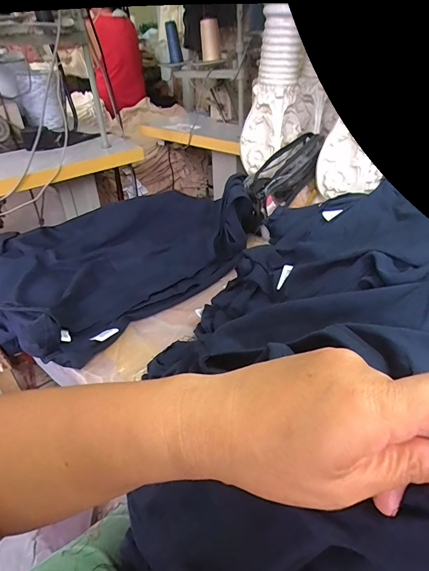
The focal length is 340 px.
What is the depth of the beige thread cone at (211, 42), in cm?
97.4
